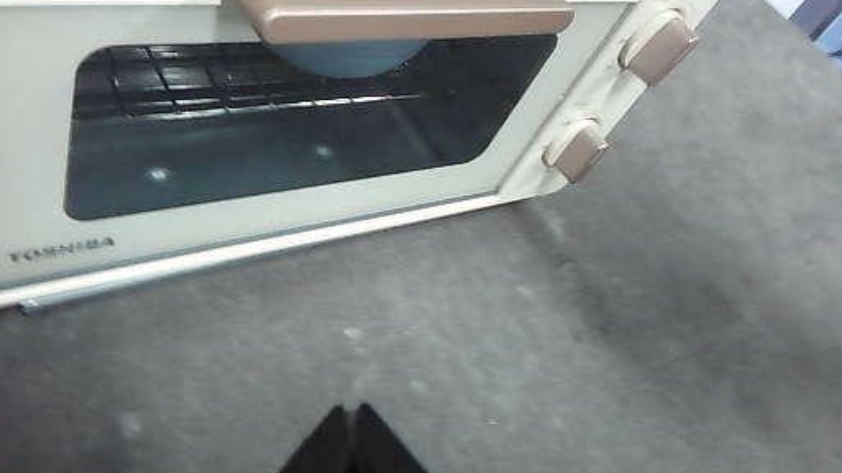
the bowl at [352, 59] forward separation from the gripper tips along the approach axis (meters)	0.20
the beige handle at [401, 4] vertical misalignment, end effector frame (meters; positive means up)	0.06
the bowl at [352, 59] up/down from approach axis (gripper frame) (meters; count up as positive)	0.04
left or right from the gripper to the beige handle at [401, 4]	right
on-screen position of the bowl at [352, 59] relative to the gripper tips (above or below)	above
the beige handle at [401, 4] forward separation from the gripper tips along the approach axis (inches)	6
